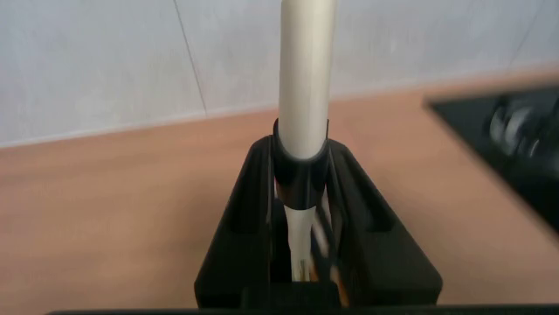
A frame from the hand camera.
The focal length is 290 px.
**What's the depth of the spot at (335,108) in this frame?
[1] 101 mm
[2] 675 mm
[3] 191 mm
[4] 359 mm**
[2]

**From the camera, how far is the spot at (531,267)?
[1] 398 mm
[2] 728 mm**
[1]

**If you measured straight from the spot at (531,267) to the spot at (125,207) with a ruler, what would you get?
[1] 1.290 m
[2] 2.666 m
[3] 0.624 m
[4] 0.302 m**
[3]

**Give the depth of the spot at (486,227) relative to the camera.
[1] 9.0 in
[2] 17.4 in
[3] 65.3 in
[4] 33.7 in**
[2]

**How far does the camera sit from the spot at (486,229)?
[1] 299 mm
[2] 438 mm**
[2]

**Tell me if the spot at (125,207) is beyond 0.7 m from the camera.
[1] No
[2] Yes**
[1]

